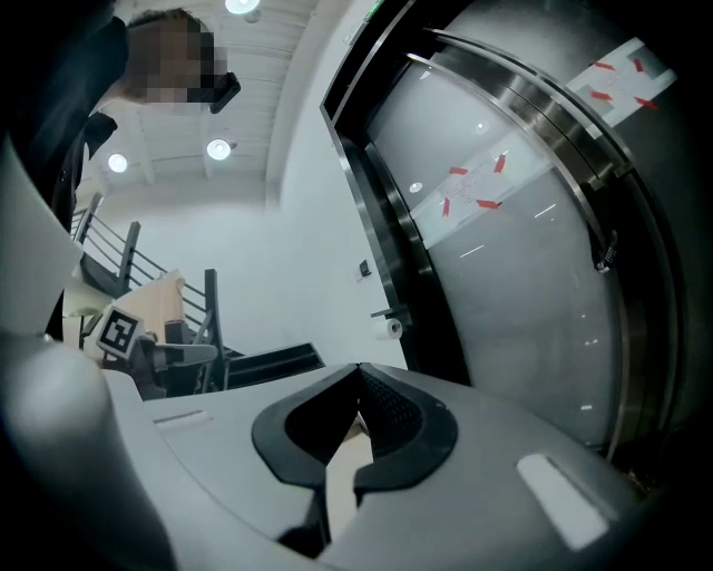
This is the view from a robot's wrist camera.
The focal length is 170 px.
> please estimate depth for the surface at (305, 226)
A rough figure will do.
210cm
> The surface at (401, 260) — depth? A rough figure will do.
88cm
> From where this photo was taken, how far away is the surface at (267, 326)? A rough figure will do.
330cm
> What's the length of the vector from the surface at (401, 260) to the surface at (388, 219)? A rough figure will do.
27cm
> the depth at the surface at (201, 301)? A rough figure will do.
230cm
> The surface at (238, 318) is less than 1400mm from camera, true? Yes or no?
no
